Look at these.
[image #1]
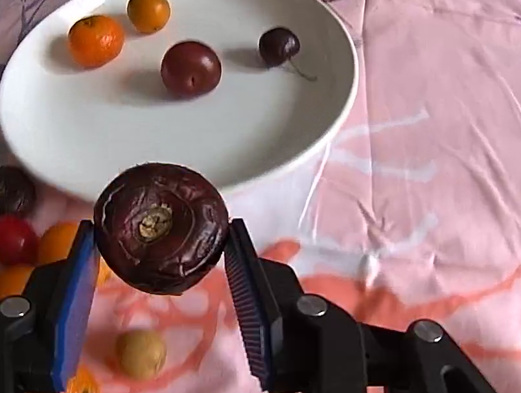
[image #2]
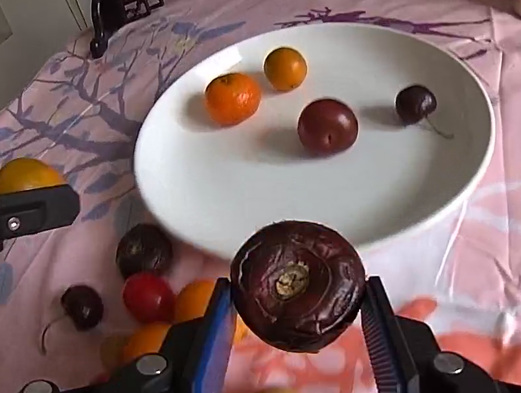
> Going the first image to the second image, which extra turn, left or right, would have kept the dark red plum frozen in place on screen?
right
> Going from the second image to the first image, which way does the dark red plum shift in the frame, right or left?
left
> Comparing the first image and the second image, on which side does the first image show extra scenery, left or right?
right
